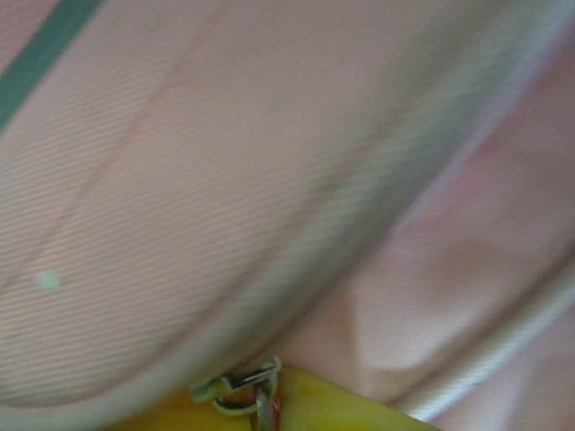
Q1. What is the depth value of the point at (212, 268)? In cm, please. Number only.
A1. 7.2

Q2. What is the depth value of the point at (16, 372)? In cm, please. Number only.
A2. 7.2

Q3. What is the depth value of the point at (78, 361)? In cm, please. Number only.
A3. 7.1

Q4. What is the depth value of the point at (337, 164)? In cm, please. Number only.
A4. 7.2

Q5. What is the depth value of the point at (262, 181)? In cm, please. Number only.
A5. 7.3

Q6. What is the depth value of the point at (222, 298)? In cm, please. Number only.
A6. 7.2

